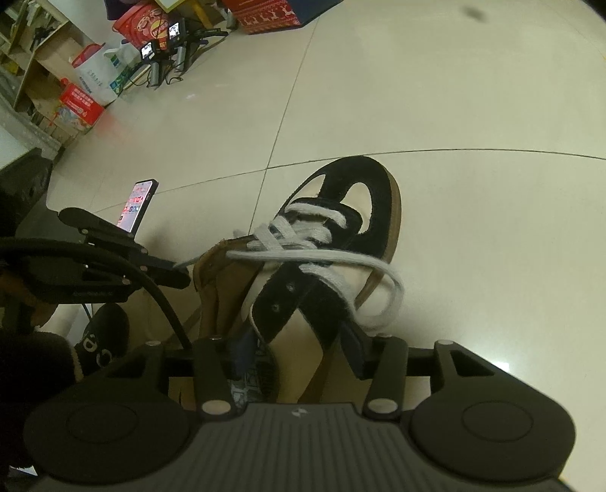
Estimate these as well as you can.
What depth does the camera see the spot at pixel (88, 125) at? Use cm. 119.5
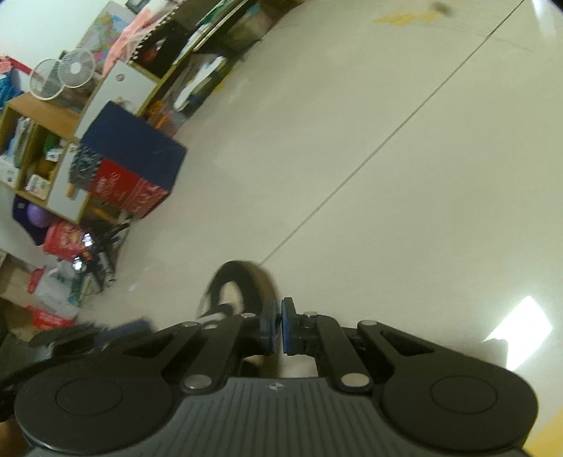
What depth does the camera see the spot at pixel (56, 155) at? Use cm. 83.4
